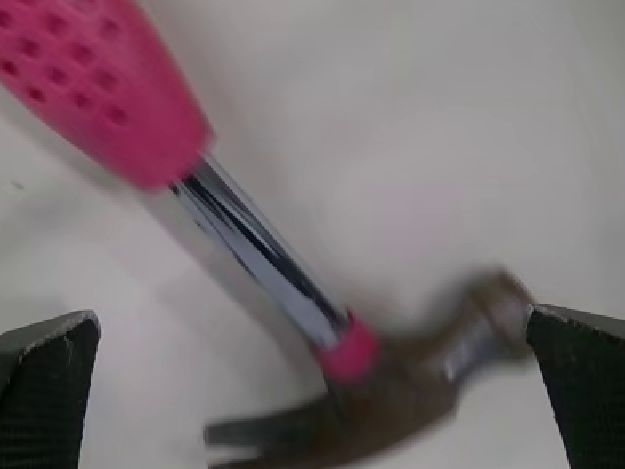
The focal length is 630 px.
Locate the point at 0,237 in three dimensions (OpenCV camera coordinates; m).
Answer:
(-0.053, 0.000, 0.103)

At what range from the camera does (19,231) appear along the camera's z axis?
0.339 feet

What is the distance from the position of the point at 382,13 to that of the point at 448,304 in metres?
0.058

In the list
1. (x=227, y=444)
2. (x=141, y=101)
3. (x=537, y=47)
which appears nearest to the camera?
(x=141, y=101)

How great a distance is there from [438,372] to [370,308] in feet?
0.059

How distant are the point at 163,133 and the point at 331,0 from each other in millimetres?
33

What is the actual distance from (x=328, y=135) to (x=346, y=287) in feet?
0.100

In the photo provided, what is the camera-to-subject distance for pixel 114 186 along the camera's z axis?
0.104 m

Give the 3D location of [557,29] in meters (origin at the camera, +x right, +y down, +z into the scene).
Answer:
(0.040, -0.033, 0.108)

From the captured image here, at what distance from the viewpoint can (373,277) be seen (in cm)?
12.2

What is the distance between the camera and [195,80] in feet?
0.327

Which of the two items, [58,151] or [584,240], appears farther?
[584,240]

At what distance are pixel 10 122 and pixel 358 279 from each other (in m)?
0.067

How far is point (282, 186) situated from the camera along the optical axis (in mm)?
110

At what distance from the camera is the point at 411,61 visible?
10.6 centimetres

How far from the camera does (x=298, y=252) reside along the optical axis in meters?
0.117

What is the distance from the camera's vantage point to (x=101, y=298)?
0.366ft

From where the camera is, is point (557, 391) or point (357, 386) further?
point (357, 386)

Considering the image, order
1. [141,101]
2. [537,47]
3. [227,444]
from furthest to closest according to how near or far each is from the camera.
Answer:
1. [227,444]
2. [537,47]
3. [141,101]

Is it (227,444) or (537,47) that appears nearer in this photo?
(537,47)

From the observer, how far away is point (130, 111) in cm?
8.7

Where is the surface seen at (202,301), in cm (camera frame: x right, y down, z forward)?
(-2.1, 1.3, 11.7)
